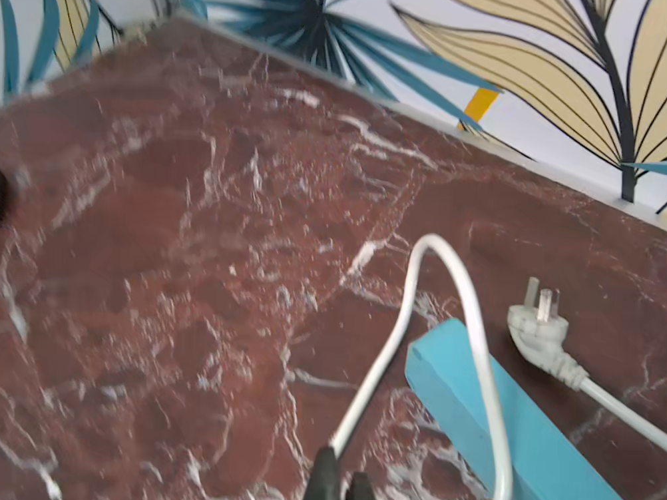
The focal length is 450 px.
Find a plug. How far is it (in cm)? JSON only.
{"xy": [538, 329], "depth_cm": 27.2}
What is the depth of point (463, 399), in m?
0.230
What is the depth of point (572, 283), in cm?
32.4
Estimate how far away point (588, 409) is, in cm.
27.1
